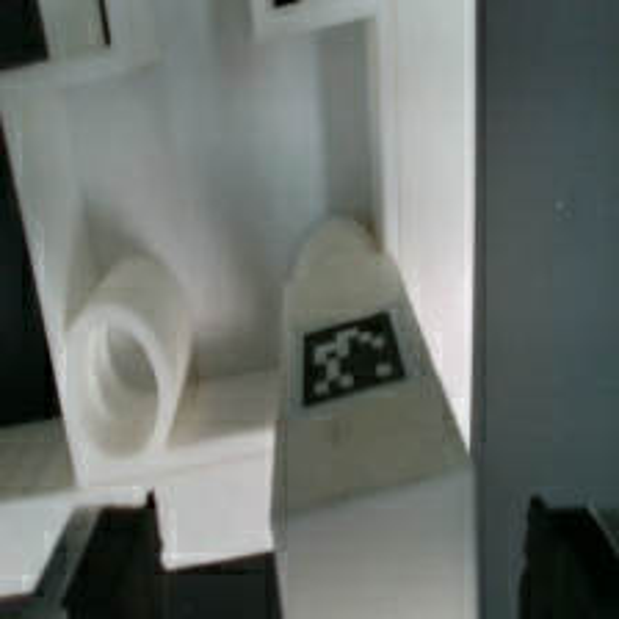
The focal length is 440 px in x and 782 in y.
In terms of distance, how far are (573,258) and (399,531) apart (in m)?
0.121

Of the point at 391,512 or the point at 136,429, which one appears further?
the point at 136,429

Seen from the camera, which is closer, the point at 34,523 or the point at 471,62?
the point at 471,62

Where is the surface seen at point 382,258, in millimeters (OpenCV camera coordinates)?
(19, -7, 124)

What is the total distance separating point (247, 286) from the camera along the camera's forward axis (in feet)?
0.503

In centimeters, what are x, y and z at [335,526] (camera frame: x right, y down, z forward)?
(0.3, 1.9, 6.8)

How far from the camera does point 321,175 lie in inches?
5.76

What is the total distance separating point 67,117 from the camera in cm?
14.0

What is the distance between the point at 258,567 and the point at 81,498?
6.9cm

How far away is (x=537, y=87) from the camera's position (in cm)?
14.4

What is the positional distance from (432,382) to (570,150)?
99 mm

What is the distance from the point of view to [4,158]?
0.471ft

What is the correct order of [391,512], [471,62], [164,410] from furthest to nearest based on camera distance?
[164,410], [471,62], [391,512]

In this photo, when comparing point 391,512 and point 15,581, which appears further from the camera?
point 15,581

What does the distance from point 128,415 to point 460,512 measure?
0.115m

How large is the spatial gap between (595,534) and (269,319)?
0.348 ft

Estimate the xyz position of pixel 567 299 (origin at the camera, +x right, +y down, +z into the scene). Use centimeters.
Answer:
(9.2, -0.1, 15.9)

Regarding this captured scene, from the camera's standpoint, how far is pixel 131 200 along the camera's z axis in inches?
5.77

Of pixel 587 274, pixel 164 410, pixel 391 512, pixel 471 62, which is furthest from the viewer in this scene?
pixel 587 274

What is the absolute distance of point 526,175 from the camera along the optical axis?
15.0cm

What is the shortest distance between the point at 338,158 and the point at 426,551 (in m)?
0.091

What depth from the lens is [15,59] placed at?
0.450 ft

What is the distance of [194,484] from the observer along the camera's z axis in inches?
5.47
